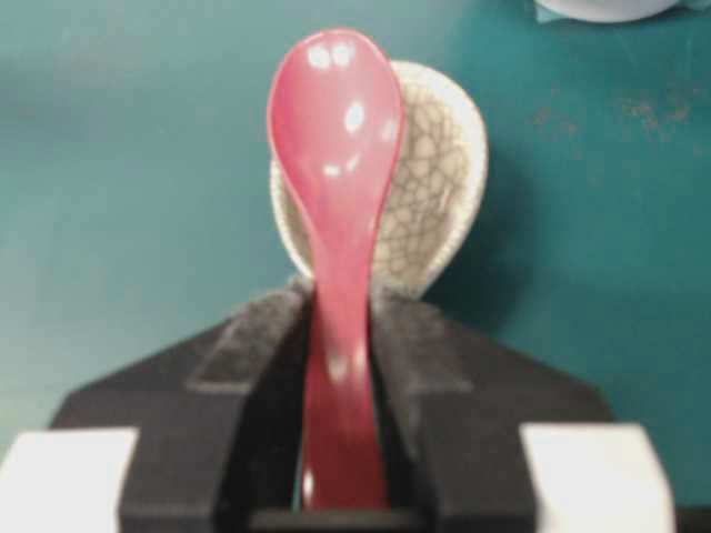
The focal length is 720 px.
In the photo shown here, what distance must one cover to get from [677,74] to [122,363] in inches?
8.22

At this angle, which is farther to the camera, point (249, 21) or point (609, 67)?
point (249, 21)

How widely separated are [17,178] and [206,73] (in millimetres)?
82

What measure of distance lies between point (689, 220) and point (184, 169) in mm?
170

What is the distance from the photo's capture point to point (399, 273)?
0.695 feet

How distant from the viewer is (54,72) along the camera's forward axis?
0.301 meters

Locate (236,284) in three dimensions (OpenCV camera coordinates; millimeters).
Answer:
(-37, 3, 232)

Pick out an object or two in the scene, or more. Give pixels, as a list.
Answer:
- spoon [334,133]

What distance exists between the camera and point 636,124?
0.241 m

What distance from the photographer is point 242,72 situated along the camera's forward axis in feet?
0.932

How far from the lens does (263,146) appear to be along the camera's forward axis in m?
0.262

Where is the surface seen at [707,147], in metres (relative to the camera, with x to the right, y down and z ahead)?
(0.114, -0.042, 0.232)

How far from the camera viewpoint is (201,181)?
258 mm

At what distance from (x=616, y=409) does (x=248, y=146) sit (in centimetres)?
15.4

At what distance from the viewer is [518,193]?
233 mm

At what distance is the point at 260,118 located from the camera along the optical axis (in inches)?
10.61

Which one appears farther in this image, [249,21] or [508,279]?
[249,21]

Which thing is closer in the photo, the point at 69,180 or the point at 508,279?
the point at 508,279
